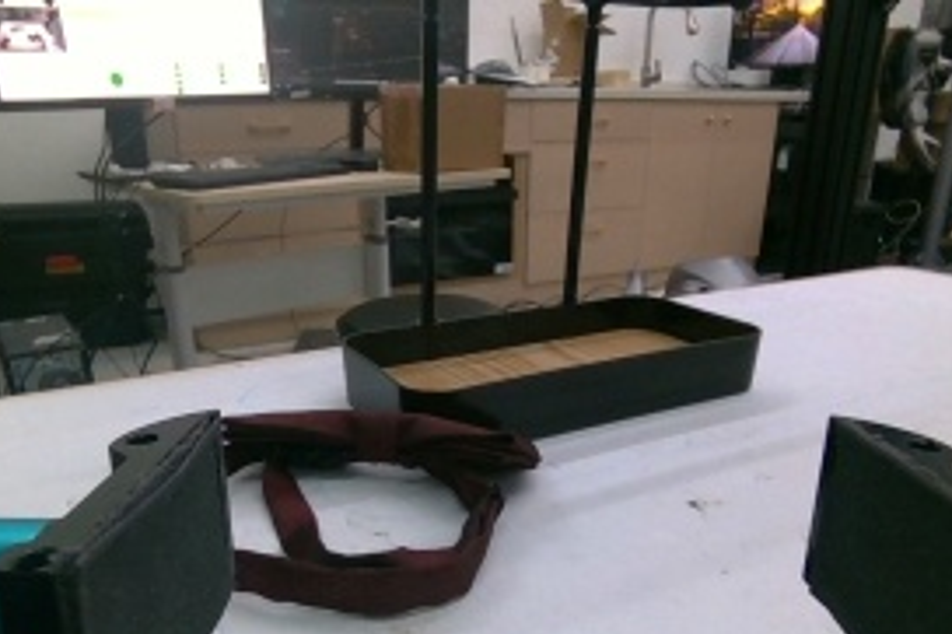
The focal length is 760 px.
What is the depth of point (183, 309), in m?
1.766
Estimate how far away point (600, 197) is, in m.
2.757
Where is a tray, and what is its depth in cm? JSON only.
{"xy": [519, 380], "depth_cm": 31.8}
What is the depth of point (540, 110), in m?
2.588
